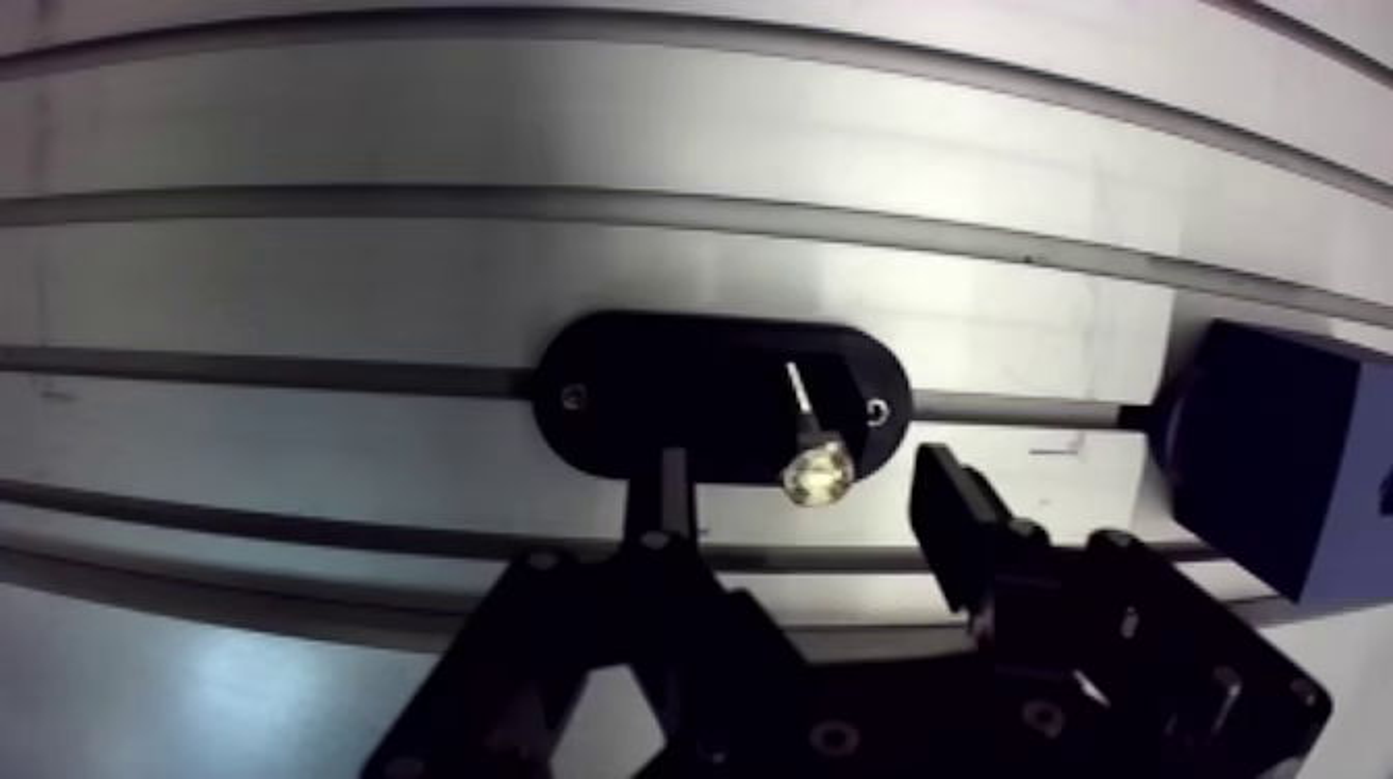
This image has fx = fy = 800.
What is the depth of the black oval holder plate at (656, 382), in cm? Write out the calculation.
Real size ≈ 10.4 cm
Opposite edges: (531, 390), (910, 410)
Apparent size = √((910 − 531)² + (410 − 390)²) = 380 px
Depth = focal length × real size / apparent size = 800 × 10.4 / 380 = 21.9 cm
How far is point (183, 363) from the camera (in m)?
0.216
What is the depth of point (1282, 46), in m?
0.201
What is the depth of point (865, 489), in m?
0.232
